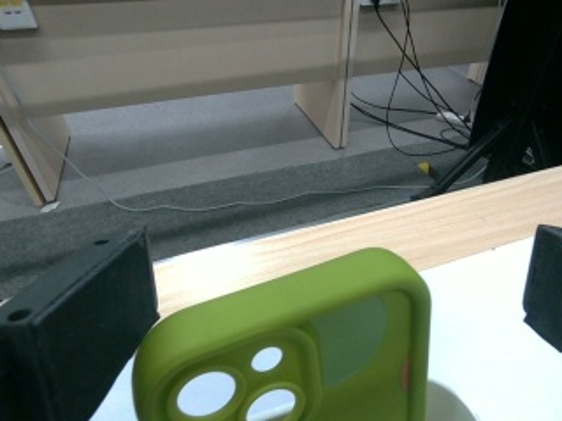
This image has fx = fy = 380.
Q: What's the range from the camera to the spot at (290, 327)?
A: Approximately 8.7 cm
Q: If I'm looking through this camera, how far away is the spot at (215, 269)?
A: Approximately 32.2 cm
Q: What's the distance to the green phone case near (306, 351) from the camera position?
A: Approximately 9.1 cm
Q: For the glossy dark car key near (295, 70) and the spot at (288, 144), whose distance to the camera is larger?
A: The camera can't see the glossy dark car key from here.
